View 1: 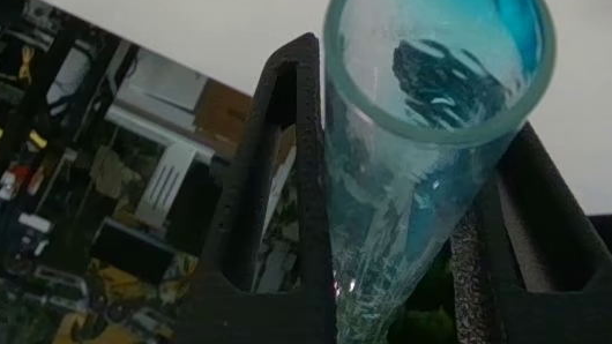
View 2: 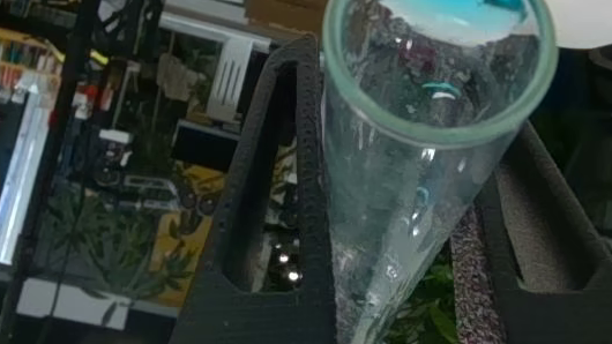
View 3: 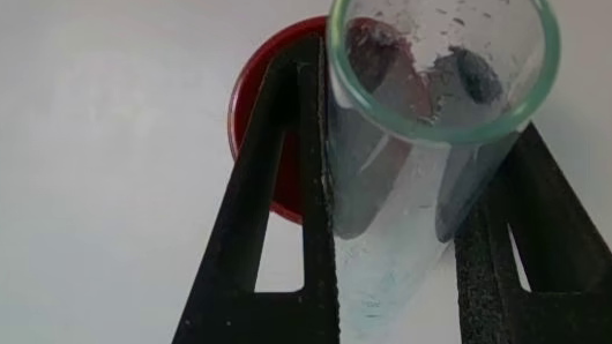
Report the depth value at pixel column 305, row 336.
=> I'd estimate 0.08 metres.
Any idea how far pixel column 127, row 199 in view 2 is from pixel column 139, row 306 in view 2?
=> ~0.79 metres
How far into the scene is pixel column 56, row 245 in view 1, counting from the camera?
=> About 2.74 metres.
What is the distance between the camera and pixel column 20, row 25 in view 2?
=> Depth: 2.09 metres.
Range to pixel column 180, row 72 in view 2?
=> About 2.98 metres.
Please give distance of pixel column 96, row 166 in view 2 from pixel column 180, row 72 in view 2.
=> 0.56 metres or so.
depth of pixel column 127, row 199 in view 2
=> Looks like 2.78 metres.
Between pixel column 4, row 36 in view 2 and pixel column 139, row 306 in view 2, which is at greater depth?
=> Pixel column 139, row 306 in view 2 is further.
